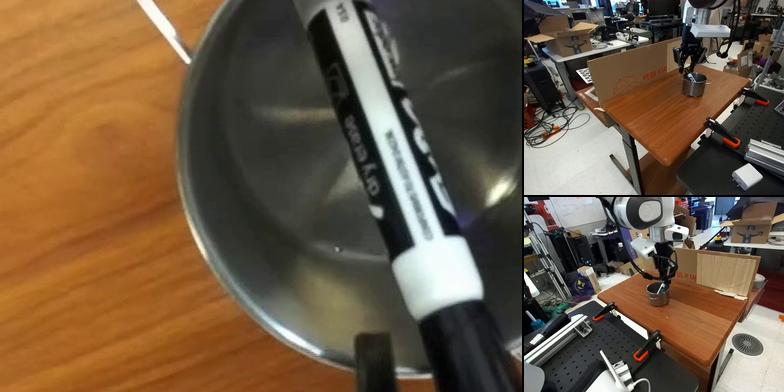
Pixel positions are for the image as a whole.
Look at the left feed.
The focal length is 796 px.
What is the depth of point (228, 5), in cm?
13.9
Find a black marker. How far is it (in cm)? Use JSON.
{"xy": [386, 133], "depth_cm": 17.0}
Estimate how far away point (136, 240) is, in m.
0.23
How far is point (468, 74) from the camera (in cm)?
21.5
